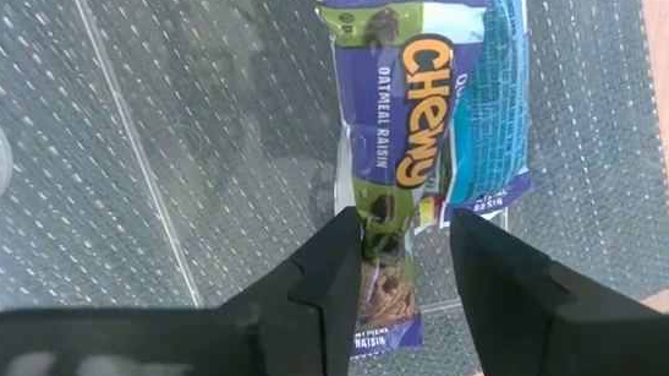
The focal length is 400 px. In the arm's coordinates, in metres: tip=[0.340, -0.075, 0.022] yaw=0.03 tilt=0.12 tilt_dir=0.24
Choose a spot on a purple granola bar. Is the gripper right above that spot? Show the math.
Purple granola bar: at (389, 102)
Going straight down, the gripper lands at: (402, 231)
Error right in the image ≈ -0.007 m
Error up in the image ≈ 0.038 m
Image right, in the arm's axes = (cos(yaw), sin(yaw)) = (cos(0.03), sin(0.03)) = (1.000, 0.030)
Image up, in the arm's axes = (-sin(yaw), cos(yaw)) = (-0.030, 1.000)
Move = error right · image right + error up · image up = -0.007 · (1.000, 0.030) + 0.038 · (-0.030, 1.000) = (-0.008, 0.038) m
Goal = tip + move = (0.340, -0.075) + (-0.008, 0.038) = (0.332, -0.037) m
Length of the move = √((-0.008)² + 0.038²) = 0.039 m
Lined up (within 0.02 m)? 0.039 ≥ 0.02, so no
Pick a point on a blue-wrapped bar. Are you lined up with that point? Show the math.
Blue-wrapped bar: at (488, 88)
Going straight down, the gripper lands at: (402, 231)
Error right in the image ≈ 0.021 m
Error up in the image ≈ 0.038 m
Image right, in the arm's axes = (cos(yaw), sin(yaw)) = (cos(0.03), sin(0.03)) = (1.000, 0.030)
Image up, in the arm's axes = (-sin(yaw), cos(yaw)) = (-0.030, 1.000)
Move = error right · image right + error up · image up = 0.021 · (1.000, 0.030) + 0.038 · (-0.030, 1.000) = (0.020, 0.039) m
Goal = tip + move = (0.340, -0.075) + (0.020, 0.039) = (0.360, -0.036) m
Length of the move = √(0.020² + 0.039²) = 0.044 m
Lined up (within 0.02 m)? 0.044 ≥ 0.02, so no
